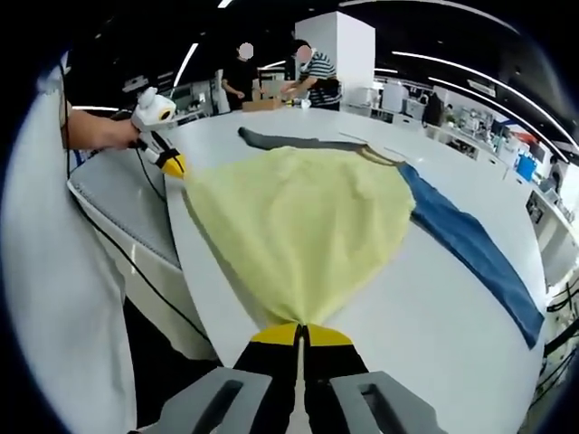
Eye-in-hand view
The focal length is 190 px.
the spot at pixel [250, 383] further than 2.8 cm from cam Yes.
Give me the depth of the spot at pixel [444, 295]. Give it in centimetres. 14.5 cm.
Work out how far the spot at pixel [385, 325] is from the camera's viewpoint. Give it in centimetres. 13.2 cm.
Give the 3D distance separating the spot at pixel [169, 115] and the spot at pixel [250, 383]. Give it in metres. 0.411 m.
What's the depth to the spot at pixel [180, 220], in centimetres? 24.0 cm.
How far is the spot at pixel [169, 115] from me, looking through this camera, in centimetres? 25.0 cm.
